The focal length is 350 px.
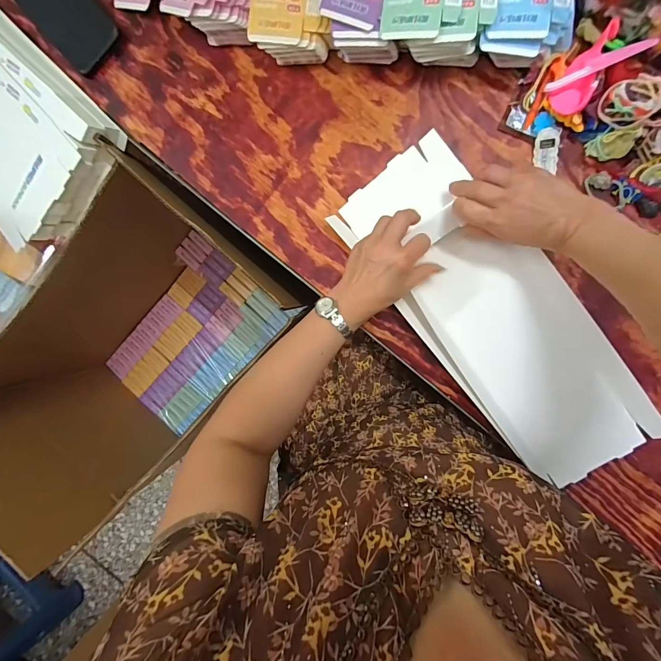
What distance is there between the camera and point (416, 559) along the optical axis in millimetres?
209

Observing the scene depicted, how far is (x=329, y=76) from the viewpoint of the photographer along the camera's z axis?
0.46m

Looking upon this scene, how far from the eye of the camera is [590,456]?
455 millimetres

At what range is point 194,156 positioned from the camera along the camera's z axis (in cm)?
48.5

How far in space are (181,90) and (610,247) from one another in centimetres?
53.9

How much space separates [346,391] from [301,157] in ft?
1.06

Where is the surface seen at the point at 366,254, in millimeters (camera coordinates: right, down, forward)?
(41, -82, 390)

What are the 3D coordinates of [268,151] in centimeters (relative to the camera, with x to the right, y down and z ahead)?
(-8.0, -23.4, 47.4)

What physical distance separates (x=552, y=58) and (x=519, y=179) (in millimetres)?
183

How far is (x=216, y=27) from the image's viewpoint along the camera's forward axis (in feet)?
1.46

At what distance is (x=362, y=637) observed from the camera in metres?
0.17

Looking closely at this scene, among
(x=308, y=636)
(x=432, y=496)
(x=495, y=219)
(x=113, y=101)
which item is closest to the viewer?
(x=308, y=636)

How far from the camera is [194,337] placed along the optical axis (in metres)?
0.96

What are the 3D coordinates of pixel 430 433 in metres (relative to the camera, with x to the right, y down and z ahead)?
(0.120, 0.124, 0.414)

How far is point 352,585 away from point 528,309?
0.39 m

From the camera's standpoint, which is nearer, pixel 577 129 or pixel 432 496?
pixel 432 496

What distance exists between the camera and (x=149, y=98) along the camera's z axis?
0.49 metres

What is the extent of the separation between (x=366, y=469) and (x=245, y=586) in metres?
0.11

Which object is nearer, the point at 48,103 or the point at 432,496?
the point at 432,496

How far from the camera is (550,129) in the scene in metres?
0.43

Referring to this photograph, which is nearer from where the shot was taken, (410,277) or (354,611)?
(354,611)

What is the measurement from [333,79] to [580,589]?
21.69 inches

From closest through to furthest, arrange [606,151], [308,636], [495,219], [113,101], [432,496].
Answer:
[308,636] → [432,496] → [495,219] → [606,151] → [113,101]
